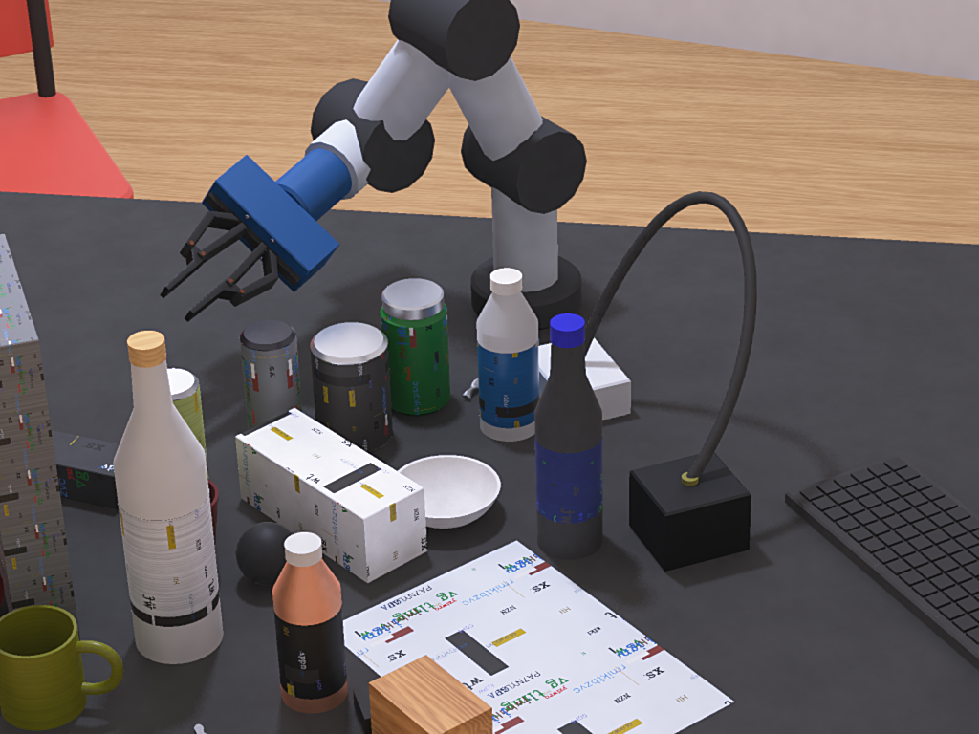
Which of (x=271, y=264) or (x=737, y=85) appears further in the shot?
(x=737, y=85)

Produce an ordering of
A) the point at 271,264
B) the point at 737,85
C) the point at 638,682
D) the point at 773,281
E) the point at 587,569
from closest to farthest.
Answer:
the point at 638,682 < the point at 587,569 < the point at 271,264 < the point at 773,281 < the point at 737,85

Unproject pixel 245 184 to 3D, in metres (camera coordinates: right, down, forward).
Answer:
(-0.238, -0.177, 2.467)

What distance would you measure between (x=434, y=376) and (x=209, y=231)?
0.473 m

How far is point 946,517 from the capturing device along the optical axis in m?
2.297

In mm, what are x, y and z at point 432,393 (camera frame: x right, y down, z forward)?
(-56, 26, 2481)

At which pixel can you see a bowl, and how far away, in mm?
(453, 488), 2376 mm

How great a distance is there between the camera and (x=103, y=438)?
97.55 inches

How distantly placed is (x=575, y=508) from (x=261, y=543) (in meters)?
0.280

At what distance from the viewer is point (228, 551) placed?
2.310m

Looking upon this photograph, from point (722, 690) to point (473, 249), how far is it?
0.801 metres

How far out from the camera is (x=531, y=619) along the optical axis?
2211 millimetres

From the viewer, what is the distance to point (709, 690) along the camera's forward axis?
212.2cm

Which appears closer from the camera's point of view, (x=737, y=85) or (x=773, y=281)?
(x=773, y=281)

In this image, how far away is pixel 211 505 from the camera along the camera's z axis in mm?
2239

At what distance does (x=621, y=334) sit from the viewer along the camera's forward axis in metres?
2.620

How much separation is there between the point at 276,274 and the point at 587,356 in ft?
1.043

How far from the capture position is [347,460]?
7.565ft
